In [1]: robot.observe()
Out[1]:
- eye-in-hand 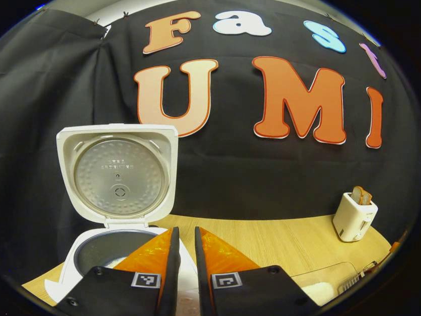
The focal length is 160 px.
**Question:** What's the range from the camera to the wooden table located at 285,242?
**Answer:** approximately 46.5 centimeters

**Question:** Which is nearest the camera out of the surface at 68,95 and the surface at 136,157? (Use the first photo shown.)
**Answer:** the surface at 136,157

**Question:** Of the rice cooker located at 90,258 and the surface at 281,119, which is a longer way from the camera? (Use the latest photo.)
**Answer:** the surface at 281,119

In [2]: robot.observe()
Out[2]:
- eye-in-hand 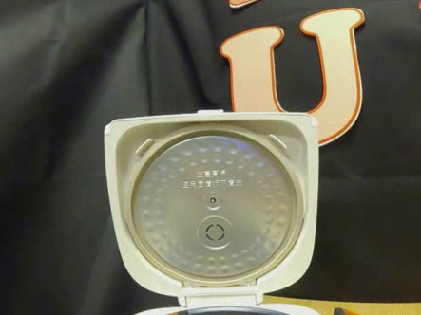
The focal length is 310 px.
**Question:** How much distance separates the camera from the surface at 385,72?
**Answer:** approximately 45.4 centimeters

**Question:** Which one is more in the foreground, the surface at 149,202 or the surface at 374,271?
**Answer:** the surface at 149,202

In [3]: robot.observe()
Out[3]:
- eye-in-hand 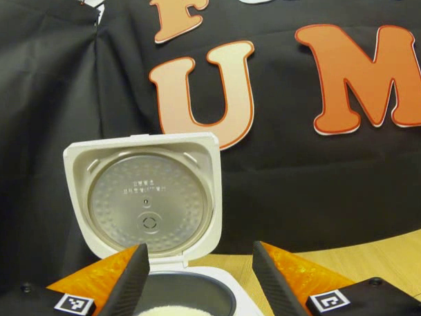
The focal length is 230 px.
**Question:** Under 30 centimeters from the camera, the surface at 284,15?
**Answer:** no

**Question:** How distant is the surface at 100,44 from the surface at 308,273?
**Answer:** approximately 113.4 centimeters

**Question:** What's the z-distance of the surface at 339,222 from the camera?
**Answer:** approximately 52.1 centimeters

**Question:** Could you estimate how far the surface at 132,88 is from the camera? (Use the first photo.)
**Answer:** approximately 59.2 centimeters

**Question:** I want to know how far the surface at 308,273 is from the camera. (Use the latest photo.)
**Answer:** approximately 9.7 centimeters

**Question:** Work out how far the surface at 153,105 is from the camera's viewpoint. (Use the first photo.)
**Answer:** approximately 55.0 centimeters

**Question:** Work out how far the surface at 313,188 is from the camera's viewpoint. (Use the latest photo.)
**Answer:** approximately 53.3 centimeters

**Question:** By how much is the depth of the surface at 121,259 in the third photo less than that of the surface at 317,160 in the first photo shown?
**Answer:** 37.4 centimeters

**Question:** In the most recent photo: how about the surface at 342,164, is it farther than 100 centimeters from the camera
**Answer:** no

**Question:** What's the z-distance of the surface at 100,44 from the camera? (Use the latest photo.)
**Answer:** approximately 81.3 centimeters

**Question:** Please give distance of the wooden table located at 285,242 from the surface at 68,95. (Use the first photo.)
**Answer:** approximately 115.8 centimeters

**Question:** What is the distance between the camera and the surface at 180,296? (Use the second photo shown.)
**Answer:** approximately 35.3 centimeters

